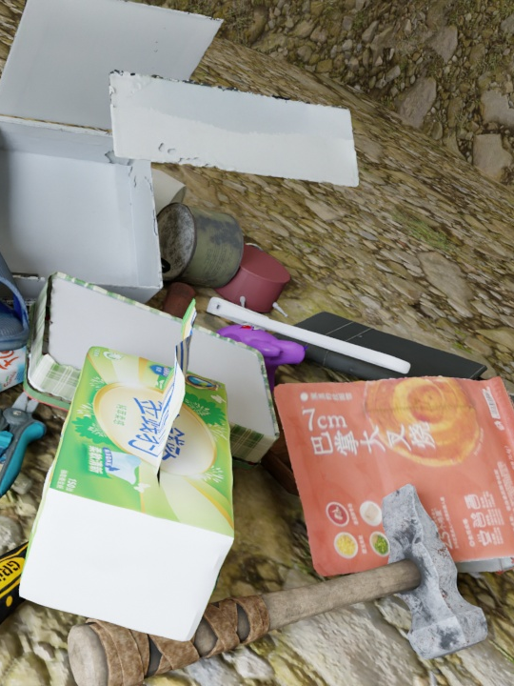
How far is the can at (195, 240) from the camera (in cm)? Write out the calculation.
Edge pixels: (159, 245), (244, 245)
Actual size ≈ 9.8 cm
Size in the image = 244 - 159 = 85 px
Focal length ≈ 870 px
Depth = focal length · actual size / size in the image = 870 · 9.8 / 85 = 100.3 cm
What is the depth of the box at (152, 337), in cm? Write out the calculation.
Edge pixels: (28, 342), (276, 417)
Actual size ≈ 20.7 cm
Size in the image = √((276 - 28)² + (417 - 342)²) = 259 px
Depth = focal length · actual size / size in the image = 870 · 20.7 / 259 = 69.5 cm
